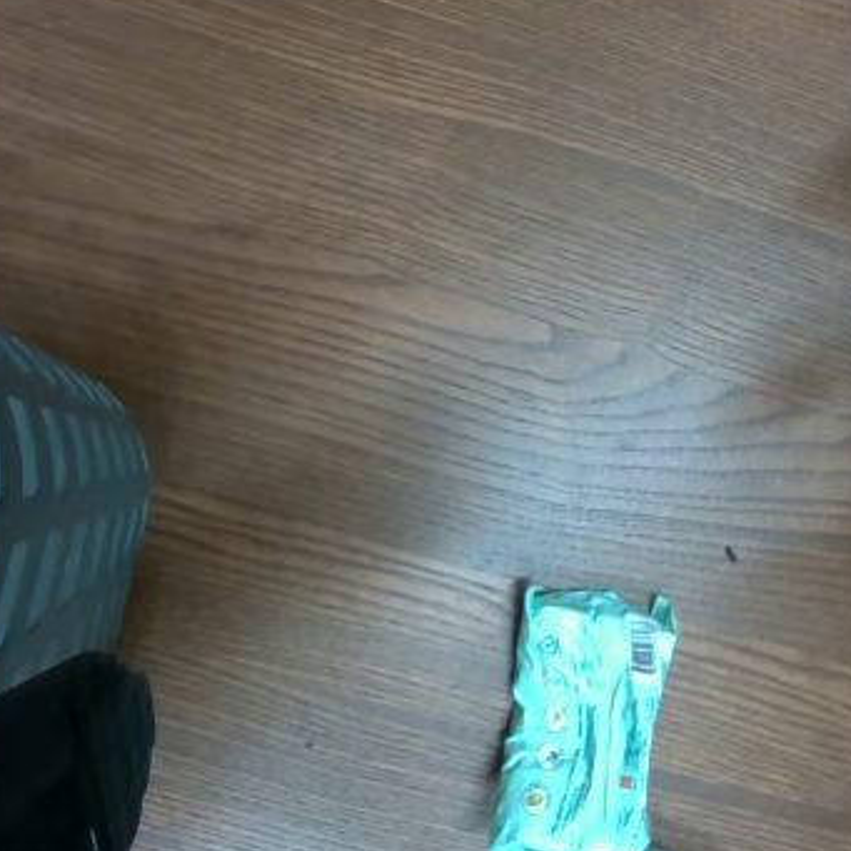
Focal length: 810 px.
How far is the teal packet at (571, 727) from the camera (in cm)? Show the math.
Physical size: about 6.5 cm
Edges: (511, 720), (652, 738)
Size in the image = sqrt((652 - 511)^2 + (738 - 720)^2) = 142 px
Distance = focal length * physical size / size in the image = 810 * 6.5 / 142 = 37.1 cm
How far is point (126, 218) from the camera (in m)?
0.369
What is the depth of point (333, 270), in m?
0.382
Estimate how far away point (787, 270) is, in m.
0.417
